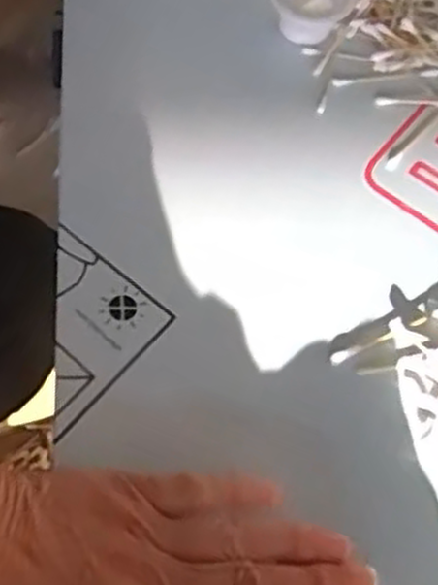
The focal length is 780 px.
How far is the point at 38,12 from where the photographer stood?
1014 mm

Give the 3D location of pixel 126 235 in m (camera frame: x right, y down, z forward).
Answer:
(-0.050, -0.031, 0.414)

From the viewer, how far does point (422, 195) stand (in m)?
0.453

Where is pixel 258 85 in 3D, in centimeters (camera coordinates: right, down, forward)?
(2.5, -13.1, 47.9)

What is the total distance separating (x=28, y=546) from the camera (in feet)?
1.010

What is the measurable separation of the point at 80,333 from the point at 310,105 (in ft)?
0.668

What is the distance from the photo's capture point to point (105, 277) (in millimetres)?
406

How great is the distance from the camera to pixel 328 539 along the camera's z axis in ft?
1.103

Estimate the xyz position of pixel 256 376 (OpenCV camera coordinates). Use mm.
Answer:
(17, 39, 393)

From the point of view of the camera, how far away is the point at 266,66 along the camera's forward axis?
481mm

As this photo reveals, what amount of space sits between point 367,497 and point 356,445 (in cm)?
2.2

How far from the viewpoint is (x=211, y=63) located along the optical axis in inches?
18.94

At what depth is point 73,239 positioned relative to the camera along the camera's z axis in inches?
16.18

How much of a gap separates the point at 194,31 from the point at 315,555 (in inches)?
12.53

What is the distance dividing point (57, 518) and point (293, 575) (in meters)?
0.094

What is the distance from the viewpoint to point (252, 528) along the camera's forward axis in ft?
1.098
